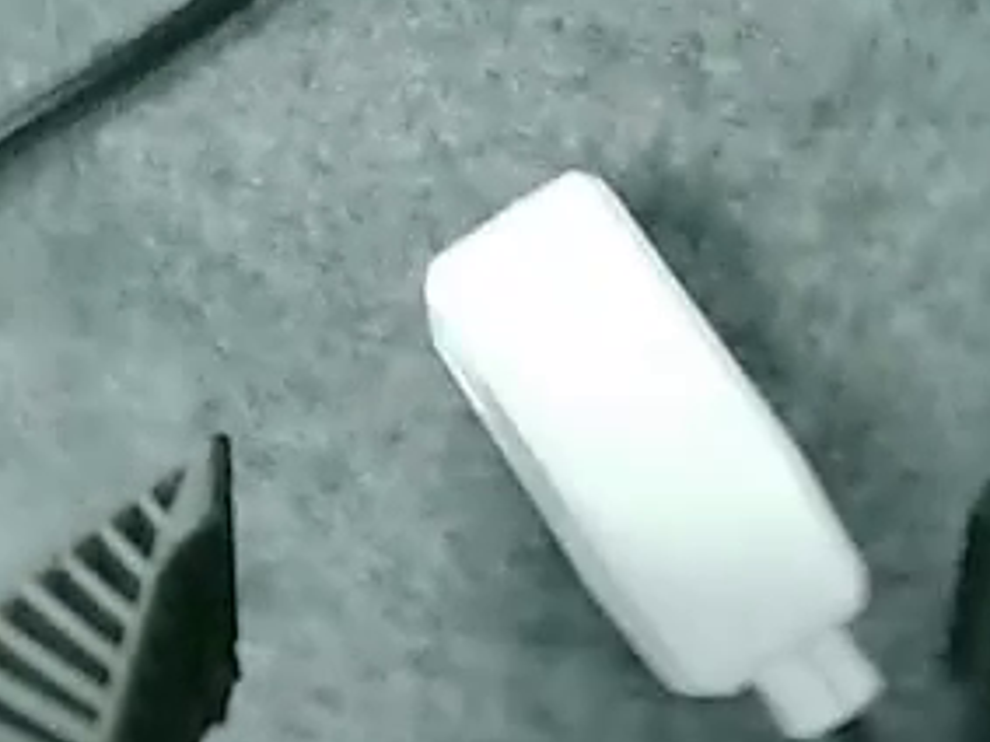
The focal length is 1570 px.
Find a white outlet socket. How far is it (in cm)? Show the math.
Location: (648, 435)
Edge pixels: (494, 219), (836, 732)
Size in the image = √((836 − 494)² + (732 − 219)²) = 617 px
True size ≈ 5.9 cm
Depth = focal length × true size / size in the image = 1570 × 5.9 / 617 = 15.0 cm
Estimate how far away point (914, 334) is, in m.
0.178
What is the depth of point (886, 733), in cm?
16.6
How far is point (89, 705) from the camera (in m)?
0.095
